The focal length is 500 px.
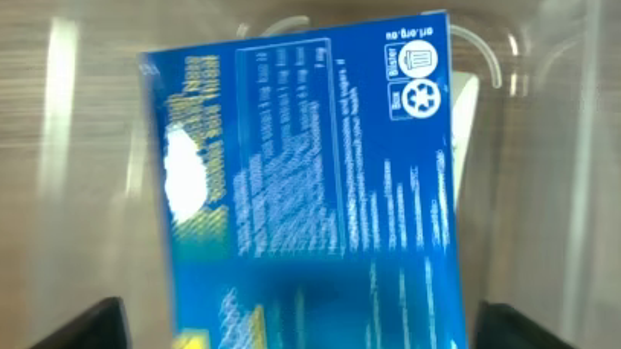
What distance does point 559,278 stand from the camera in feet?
0.62

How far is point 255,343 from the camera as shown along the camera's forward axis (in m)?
0.13

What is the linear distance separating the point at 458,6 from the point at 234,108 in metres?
0.11

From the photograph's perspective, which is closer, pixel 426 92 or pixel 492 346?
pixel 492 346

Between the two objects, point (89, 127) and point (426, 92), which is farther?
point (89, 127)

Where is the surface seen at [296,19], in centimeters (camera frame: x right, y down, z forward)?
(-0.6, -6.5, 20.2)

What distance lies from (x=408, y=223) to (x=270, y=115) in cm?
4.3

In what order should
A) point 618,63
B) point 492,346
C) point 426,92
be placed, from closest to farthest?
1. point 492,346
2. point 426,92
3. point 618,63

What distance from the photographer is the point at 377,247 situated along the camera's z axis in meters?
0.12

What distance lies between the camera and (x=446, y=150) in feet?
0.38

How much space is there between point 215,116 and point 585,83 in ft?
0.47

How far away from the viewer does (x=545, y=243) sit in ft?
0.62

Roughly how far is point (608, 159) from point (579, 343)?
0.07m

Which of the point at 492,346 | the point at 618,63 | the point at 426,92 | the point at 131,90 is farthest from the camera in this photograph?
the point at 131,90

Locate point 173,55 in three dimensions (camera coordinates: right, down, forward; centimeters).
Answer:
(-3.6, -3.1, 12.7)

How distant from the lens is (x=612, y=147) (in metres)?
0.18

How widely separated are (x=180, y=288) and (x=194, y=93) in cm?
5.1

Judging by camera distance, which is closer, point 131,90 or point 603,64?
point 603,64

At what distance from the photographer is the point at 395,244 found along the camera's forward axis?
120 mm

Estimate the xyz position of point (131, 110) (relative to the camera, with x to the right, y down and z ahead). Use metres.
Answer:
(-0.079, -0.028, 0.217)

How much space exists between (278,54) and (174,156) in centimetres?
3.8

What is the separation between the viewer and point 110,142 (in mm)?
219

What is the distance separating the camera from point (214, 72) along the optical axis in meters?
0.13
